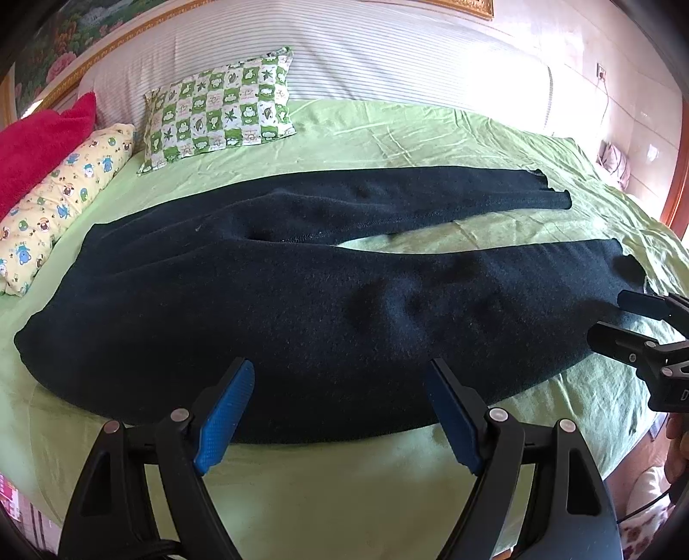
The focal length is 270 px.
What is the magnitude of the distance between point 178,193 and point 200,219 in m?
0.166

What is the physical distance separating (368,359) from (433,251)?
12.1 centimetres

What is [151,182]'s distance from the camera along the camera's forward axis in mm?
383

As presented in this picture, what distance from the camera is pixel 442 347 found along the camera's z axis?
0.145 metres

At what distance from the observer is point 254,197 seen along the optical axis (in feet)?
0.831

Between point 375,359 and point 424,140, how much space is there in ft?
1.498

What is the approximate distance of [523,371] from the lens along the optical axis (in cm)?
12.6

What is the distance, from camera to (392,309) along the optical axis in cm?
16.7

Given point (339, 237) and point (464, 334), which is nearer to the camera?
point (464, 334)

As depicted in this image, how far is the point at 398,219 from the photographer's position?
245 millimetres

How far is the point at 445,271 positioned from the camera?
0.185 m

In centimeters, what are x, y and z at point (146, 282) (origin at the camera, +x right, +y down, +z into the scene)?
(-15.9, -0.6, 17.7)

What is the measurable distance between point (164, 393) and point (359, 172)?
0.316 metres

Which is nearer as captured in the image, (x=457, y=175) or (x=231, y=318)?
(x=231, y=318)

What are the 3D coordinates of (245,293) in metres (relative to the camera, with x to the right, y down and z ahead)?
(-0.063, 0.002, 0.172)

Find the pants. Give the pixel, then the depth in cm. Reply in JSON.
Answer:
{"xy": [302, 310], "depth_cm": 16.6}

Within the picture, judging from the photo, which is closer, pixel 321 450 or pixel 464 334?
pixel 321 450

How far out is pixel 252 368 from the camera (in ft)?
0.363
